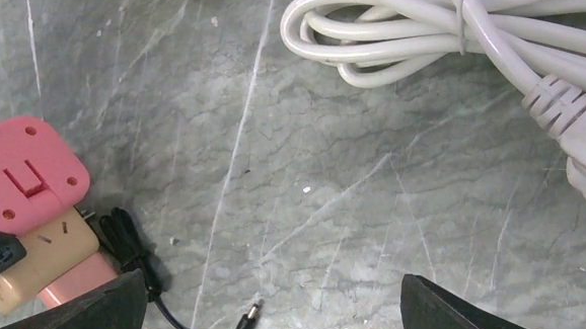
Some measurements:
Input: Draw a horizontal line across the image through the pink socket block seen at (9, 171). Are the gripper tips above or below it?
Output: Below
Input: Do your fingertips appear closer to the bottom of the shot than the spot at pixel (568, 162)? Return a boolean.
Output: True
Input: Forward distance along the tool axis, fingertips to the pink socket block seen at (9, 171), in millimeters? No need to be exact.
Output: 93 mm
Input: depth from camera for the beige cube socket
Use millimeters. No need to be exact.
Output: 257 mm
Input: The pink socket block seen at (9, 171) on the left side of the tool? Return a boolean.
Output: True
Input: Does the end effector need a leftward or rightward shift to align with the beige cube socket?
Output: Left
